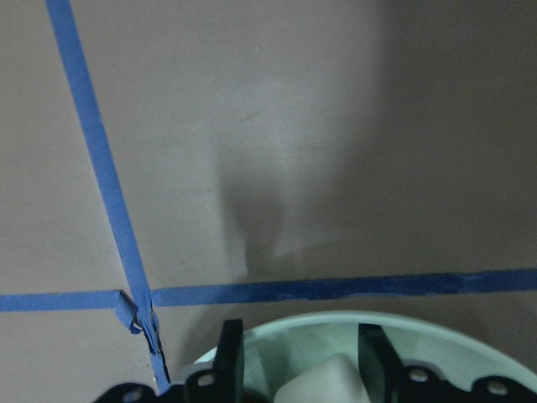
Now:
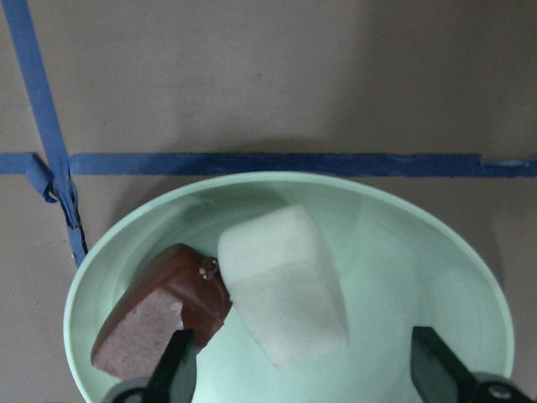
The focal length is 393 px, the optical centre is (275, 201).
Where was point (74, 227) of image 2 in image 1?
[156, 353]
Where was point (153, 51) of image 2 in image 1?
[224, 200]
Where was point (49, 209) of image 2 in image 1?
[134, 338]
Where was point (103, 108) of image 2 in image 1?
[181, 250]
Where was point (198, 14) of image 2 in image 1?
[263, 168]
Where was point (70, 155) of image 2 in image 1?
[152, 290]
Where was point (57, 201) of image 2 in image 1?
[141, 331]
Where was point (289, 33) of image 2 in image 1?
[346, 176]
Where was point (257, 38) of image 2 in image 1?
[317, 182]
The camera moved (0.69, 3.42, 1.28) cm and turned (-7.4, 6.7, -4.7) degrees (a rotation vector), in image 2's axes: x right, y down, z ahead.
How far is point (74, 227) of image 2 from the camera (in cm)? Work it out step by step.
Match in image 1: (156, 353)
Lens distortion: small
Corrected for the turn = (156, 353) rotated by (7.4, -6.7, 4.7) degrees = (99, 290)
Disparity in y = 290 - 227 = 63 px
Pixels from centre = 290 - 201 = 89 px
Depth = (focal length * move down - pixels from centre * move ahead) / disparity = (393 * 3.42 - 89 * 1.28) / 63 = (1344.06 - 113.92) / 63 = 1230.14 / 63 = 19.5 cm
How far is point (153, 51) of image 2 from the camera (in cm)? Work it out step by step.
Match in image 1: (224, 200)
Lens distortion: small
Corrected for the turn = (224, 200) rotated by (7.4, -6.7, 4.7) degrees = (178, 142)
Disparity in y = 142 - 51 = 91 px
Pixels from centre = 142 - 201 = -59 px
Depth = (focal length * move down - pixels from centre * move ahead) / disparity = (393 * 3.42 - (-59) * 1.28) / 91 = (1344.06 - (-75.52)) / 91 = 1419.58 / 91 = 15.6 cm
